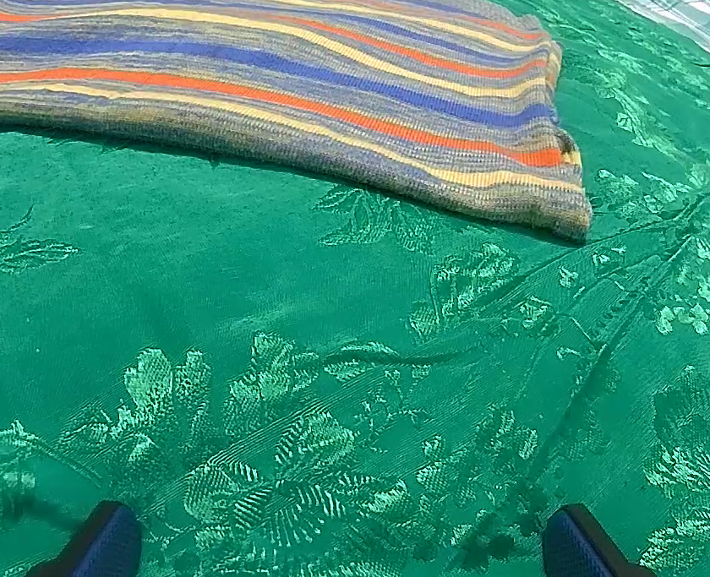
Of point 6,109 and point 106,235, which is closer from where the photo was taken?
point 106,235

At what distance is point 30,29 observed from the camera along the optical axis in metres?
0.208

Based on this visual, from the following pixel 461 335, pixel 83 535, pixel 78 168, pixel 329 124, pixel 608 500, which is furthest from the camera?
pixel 329 124

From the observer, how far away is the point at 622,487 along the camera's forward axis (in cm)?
10.7

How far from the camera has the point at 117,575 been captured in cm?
7.7

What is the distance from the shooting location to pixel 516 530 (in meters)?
0.100

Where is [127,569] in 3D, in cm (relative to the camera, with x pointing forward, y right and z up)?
(8.0, -4.3, -5.1)

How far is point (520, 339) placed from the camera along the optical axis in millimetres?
133

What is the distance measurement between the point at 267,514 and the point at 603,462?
80 mm

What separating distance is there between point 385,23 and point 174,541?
27.7 cm

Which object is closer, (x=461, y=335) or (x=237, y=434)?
(x=237, y=434)

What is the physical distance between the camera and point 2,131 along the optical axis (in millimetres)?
166

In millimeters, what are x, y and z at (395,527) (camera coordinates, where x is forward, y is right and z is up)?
(97, 8, -48)

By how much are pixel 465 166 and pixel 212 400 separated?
0.117 metres

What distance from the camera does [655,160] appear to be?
8.99 inches

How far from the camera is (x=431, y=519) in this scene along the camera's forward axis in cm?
9.9

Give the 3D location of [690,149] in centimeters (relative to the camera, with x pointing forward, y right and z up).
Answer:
(26.5, 20.4, 9.2)

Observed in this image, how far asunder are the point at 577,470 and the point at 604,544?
0.092ft

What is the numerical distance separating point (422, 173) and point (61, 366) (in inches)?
4.81

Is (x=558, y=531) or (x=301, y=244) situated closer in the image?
(x=558, y=531)

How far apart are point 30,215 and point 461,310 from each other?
0.131m

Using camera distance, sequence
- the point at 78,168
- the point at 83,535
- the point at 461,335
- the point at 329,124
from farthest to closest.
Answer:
the point at 329,124 > the point at 78,168 > the point at 461,335 > the point at 83,535

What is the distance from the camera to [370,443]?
108mm
